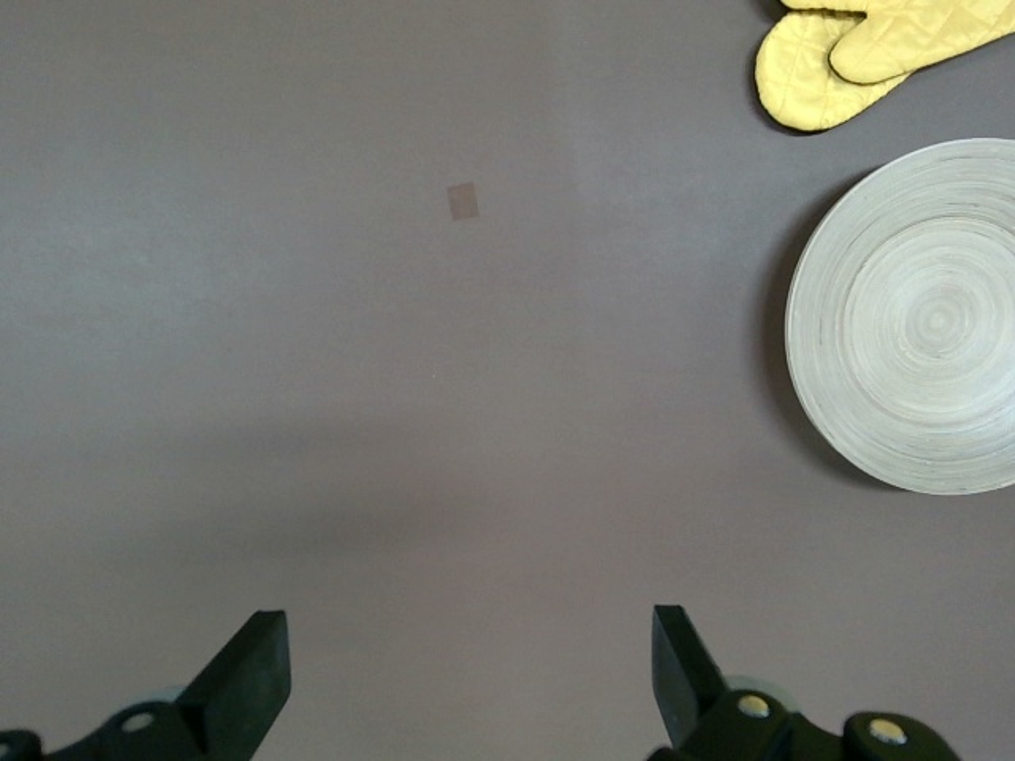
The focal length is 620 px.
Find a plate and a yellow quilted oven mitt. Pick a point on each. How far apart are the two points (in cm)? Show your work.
Plate: pixel (900, 309), depth ~ 53.7 cm
Yellow quilted oven mitt: pixel (904, 35), depth ~ 49.6 cm
Gap in the image plane ~ 21.9 cm
Depth gap = 53.7 - 49.6 = 4.1 cm
Straight-line distance = sqrt(gap in the image plane**2 + depth gap**2) = sqrt(21.9**2 + 4.1**2) = 22.3 cm
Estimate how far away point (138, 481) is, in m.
0.58
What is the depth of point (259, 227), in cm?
54.2
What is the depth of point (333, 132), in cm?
53.1
